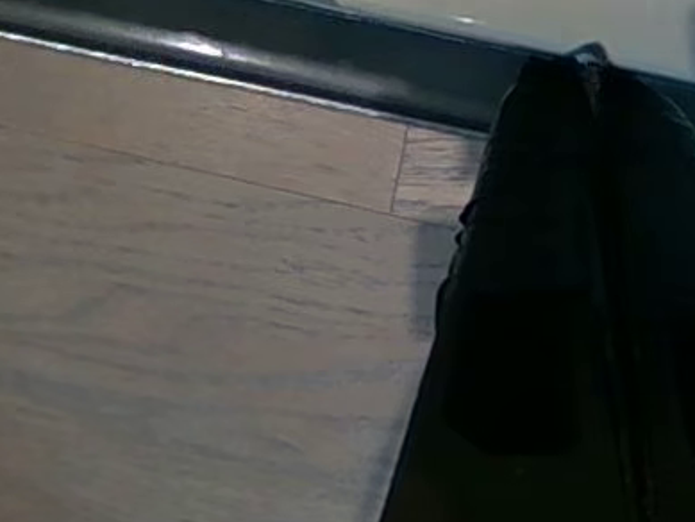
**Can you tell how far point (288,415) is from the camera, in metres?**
Its depth is about 0.549 metres.

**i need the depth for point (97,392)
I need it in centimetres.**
It's roughly 56.5 centimetres from the lens.

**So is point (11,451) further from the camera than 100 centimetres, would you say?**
No.

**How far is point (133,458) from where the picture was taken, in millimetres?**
About 567 millimetres from the camera.

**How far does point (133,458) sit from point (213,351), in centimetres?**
The distance is about 6.6 centimetres.

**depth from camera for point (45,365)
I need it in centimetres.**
Roughly 56.7 centimetres from the viewpoint.

